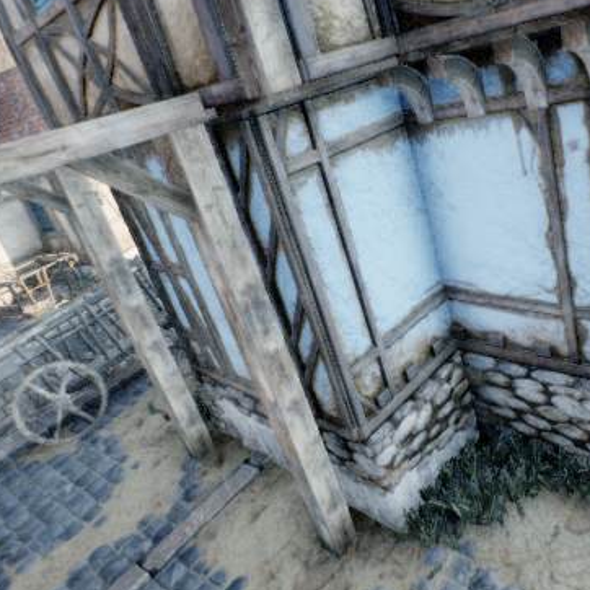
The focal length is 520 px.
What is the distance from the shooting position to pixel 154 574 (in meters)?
5.60

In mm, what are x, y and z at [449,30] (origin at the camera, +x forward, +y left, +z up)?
(3123, -989, 1703)

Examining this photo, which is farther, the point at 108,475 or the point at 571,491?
the point at 108,475

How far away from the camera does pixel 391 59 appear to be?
3692mm

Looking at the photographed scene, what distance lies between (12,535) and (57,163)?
18.5 feet

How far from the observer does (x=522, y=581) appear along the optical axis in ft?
13.3

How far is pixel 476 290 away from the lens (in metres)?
4.86

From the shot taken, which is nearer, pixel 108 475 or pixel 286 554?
pixel 286 554

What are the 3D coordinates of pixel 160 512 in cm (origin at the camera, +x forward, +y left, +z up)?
(640, 144, -242)

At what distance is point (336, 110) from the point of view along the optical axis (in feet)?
13.3

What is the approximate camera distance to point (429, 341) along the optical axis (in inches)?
203

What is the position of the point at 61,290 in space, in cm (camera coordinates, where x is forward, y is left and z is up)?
(1631, 651, 20)

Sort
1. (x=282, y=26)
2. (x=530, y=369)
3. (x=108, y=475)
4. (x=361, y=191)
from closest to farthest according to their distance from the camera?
(x=282, y=26) < (x=361, y=191) < (x=530, y=369) < (x=108, y=475)

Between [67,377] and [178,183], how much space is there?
6.53 metres

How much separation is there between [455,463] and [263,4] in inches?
178

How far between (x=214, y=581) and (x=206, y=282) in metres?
2.81

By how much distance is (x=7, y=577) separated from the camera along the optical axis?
638 cm

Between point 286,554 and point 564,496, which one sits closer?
point 564,496

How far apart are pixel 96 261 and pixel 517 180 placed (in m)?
4.39

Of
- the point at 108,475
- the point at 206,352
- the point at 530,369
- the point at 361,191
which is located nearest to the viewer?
the point at 361,191

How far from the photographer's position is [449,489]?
4.99m

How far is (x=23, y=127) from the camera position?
53.8 feet

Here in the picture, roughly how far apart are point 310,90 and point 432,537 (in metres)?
3.86
